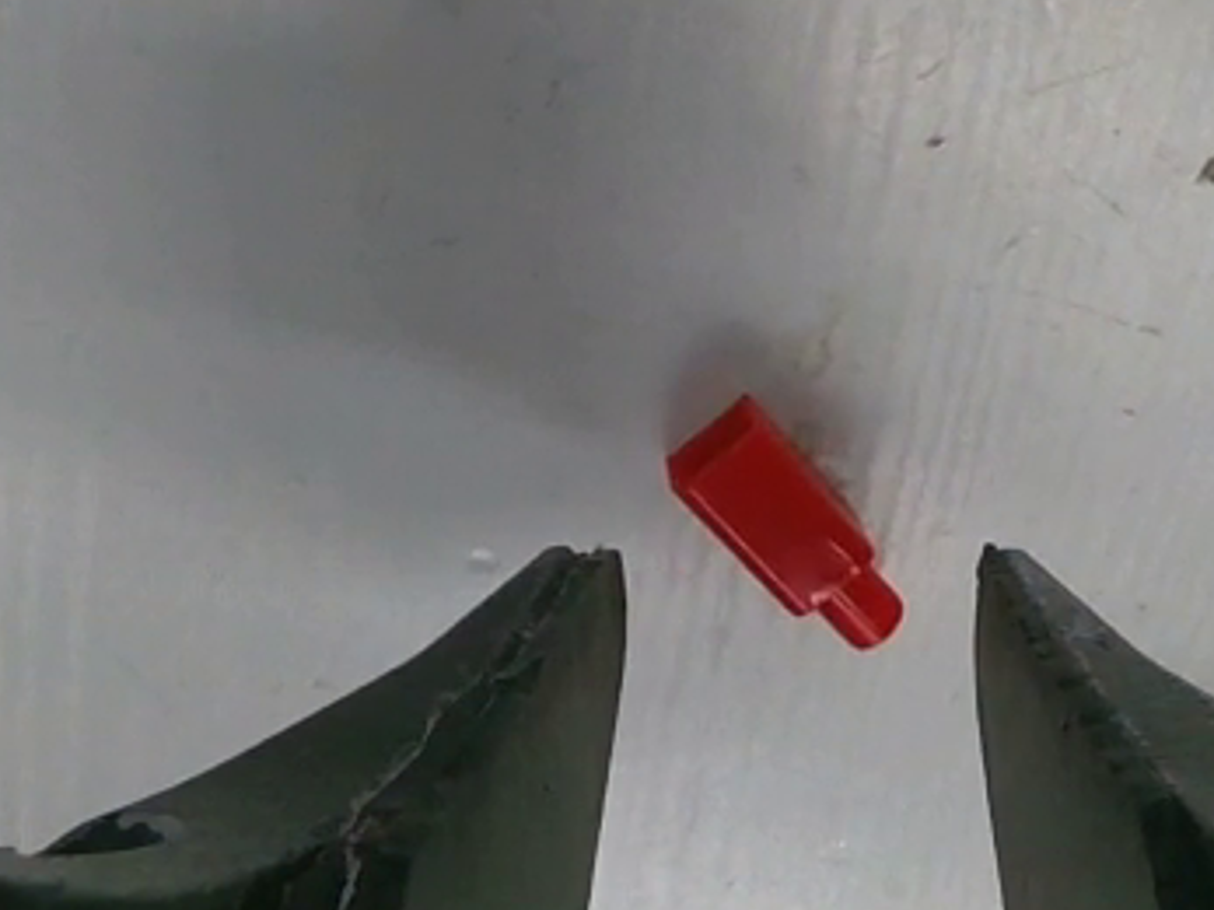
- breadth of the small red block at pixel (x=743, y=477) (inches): 0.5
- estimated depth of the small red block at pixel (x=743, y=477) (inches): 6.3
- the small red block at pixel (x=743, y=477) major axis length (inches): 1.4
